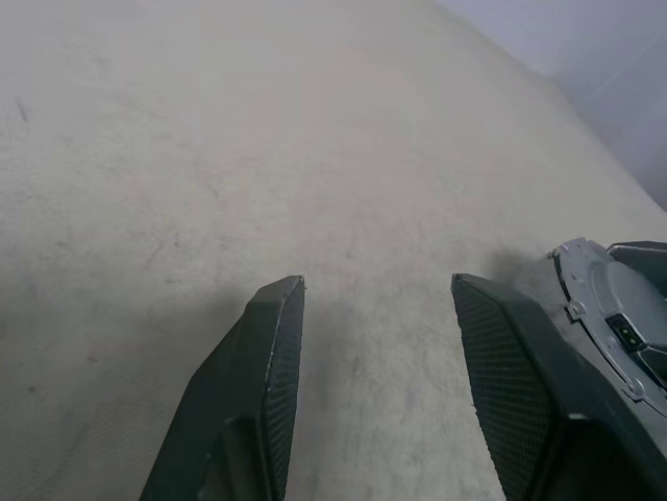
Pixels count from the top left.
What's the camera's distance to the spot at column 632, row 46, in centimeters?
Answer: 81.5
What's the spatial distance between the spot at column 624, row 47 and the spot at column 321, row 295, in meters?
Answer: 0.988
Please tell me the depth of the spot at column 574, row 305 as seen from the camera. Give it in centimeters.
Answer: 16.7
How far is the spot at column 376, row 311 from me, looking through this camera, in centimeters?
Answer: 15.0
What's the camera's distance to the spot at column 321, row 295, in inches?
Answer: 5.6
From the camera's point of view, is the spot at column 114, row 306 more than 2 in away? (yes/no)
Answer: Yes
